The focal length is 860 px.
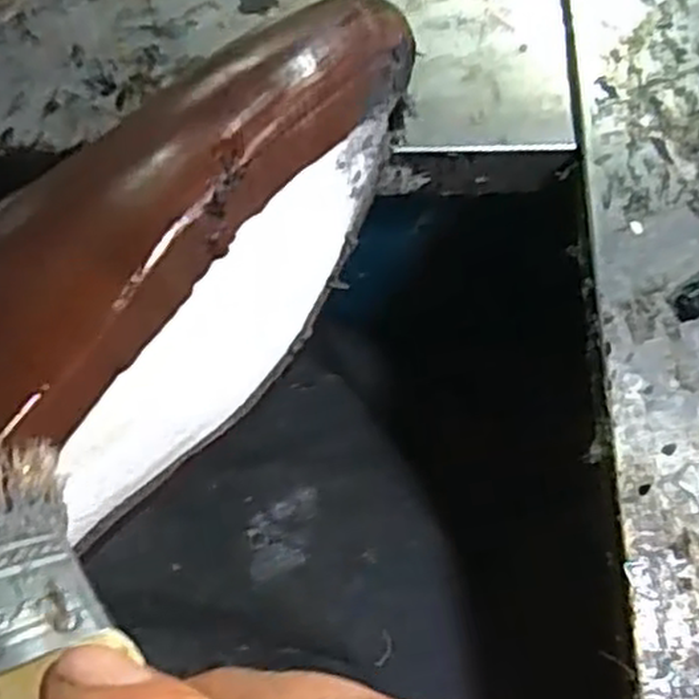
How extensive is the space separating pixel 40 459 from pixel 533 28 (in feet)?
1.26

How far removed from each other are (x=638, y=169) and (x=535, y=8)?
0.10 m

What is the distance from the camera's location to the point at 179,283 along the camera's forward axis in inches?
6.18

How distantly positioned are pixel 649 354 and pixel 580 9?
182 mm

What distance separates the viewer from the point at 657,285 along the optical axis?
40.2cm

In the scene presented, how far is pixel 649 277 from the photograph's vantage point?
0.40 meters

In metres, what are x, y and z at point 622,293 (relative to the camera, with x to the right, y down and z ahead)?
(0.125, -0.024, 0.400)

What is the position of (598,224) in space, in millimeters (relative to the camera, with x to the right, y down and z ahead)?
(117, -57, 413)

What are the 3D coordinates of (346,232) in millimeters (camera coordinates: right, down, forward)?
(-1, -29, 227)

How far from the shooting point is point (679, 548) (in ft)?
1.20

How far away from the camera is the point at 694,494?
1.219 feet

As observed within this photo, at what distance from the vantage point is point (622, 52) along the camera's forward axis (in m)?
0.44

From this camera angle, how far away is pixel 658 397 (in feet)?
1.26

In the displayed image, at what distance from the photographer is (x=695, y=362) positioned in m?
0.39

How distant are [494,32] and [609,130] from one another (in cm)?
7.9

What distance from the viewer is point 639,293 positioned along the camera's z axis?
1.315ft
